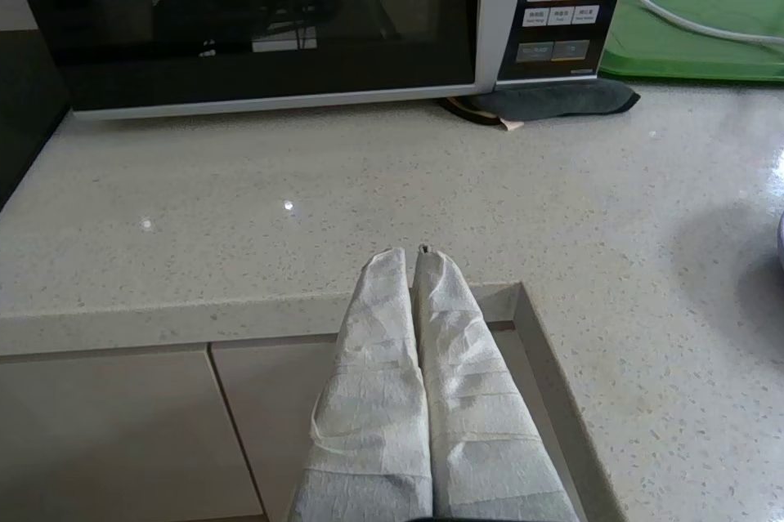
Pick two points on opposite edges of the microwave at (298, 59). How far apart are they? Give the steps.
Actual size ≈ 45.5 cm
Endpoints: (52, 59), (600, 59)
Apparent size = 600 - 52 = 548 px
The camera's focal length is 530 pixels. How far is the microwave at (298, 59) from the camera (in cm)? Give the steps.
Distance from the camera = focal length * actual size / apparent size = 530 * 45.5 / 548 = 44.0 cm
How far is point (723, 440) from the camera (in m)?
0.258
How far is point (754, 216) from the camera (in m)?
0.368
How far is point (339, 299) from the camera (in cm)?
32.2
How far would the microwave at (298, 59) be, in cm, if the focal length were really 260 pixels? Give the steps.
Distance from the camera = focal length * actual size / apparent size = 260 * 45.5 / 548 = 21.6 cm
